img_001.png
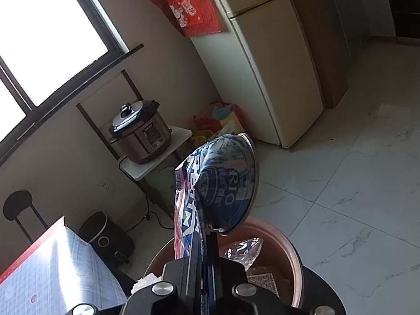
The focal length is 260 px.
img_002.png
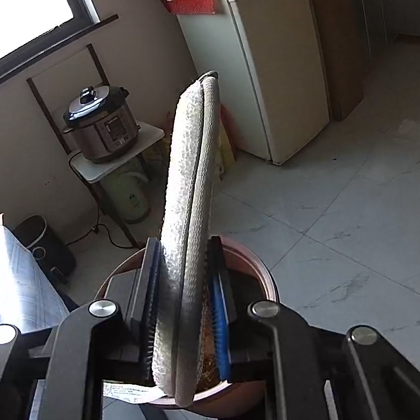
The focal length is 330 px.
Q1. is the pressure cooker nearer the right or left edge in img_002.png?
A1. left

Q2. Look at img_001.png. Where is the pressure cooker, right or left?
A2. left

